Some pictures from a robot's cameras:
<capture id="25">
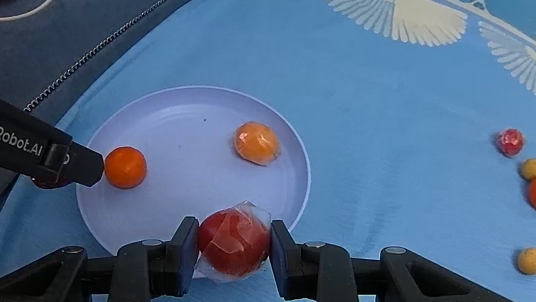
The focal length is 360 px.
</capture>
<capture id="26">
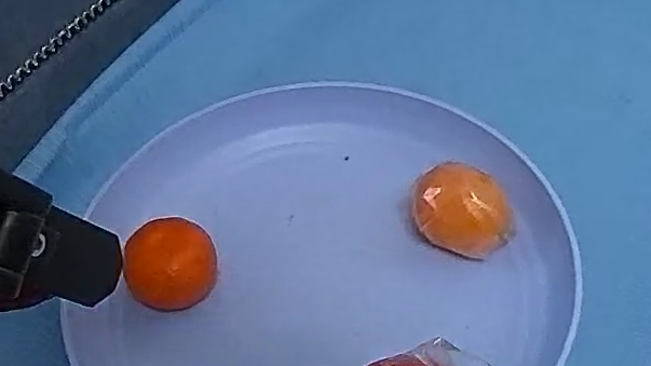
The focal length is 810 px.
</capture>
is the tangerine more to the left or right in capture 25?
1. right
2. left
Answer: 2. left
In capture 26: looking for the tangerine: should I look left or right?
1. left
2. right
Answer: 1. left
